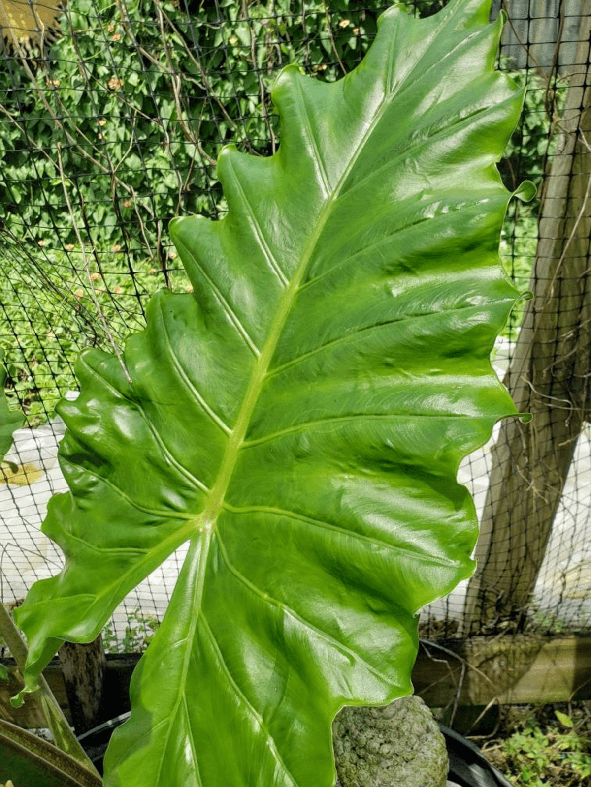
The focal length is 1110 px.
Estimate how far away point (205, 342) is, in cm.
119.1
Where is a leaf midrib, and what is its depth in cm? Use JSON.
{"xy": [273, 342], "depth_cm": 115.1}
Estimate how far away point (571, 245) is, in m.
1.50
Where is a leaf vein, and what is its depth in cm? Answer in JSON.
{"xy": [342, 531], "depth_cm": 104.6}
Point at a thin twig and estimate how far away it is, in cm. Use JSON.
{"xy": [87, 272], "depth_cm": 142.3}
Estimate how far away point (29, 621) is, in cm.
115.4
